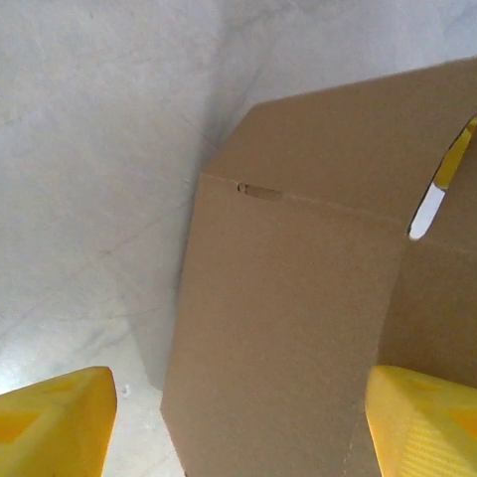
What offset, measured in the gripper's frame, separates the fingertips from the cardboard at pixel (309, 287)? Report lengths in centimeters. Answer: That's 2.2 cm to the right, 0.6 cm up and 3.4 cm forward.
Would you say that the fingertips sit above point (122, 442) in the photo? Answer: Yes.
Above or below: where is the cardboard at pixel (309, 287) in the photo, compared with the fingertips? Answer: In the photo, the cardboard at pixel (309, 287) is above the fingertips.
